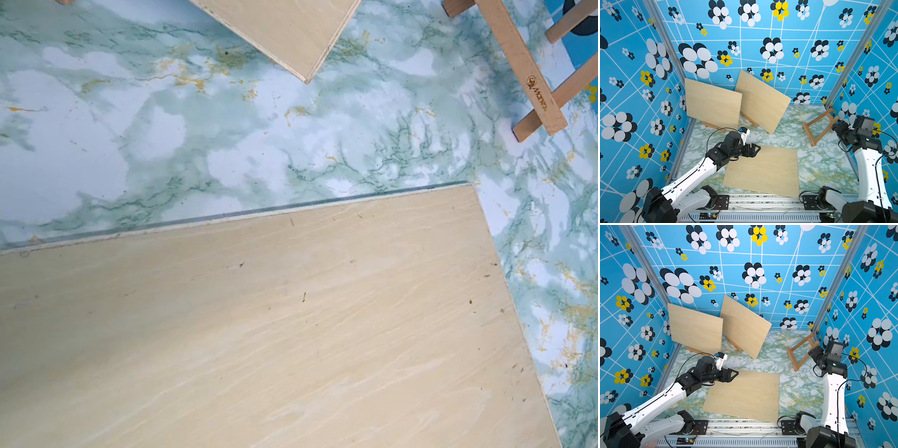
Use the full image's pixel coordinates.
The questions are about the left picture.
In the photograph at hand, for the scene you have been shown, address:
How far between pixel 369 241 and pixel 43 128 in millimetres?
213

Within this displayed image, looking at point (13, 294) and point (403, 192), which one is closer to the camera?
point (13, 294)

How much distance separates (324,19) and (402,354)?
0.717 ft

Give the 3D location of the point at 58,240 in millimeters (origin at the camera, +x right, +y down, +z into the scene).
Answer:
(-124, 9, 252)

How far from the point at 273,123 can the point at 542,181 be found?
328mm

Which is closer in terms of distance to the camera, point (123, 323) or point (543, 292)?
point (123, 323)

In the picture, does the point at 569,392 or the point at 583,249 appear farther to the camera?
the point at 583,249

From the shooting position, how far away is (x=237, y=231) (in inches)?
11.23

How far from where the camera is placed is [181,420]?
0.239 m

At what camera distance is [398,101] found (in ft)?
1.297

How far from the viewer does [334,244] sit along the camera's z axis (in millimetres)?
311

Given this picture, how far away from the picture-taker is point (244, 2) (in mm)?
264

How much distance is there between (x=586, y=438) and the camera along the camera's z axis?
1.199ft

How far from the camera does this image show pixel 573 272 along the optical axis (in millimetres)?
433

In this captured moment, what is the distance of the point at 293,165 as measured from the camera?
0.326 metres

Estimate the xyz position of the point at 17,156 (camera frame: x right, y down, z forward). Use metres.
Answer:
(-0.146, -0.033, 0.257)

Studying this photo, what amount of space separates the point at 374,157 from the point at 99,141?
0.661 feet
